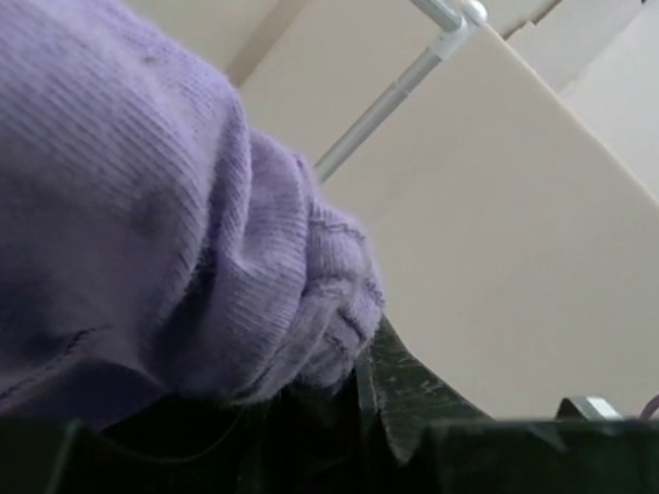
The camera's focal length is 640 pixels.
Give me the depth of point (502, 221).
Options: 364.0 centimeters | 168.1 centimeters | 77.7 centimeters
77.7 centimeters
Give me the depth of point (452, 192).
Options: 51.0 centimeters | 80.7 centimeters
80.7 centimeters
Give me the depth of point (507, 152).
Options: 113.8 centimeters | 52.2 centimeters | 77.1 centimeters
77.1 centimeters
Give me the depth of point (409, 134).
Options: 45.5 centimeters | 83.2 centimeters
83.2 centimeters
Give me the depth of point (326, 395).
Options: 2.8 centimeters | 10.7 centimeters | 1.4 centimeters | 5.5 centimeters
10.7 centimeters
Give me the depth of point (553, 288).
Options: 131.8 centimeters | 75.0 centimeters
75.0 centimeters
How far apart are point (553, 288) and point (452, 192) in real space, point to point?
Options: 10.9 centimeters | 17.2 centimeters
17.2 centimeters
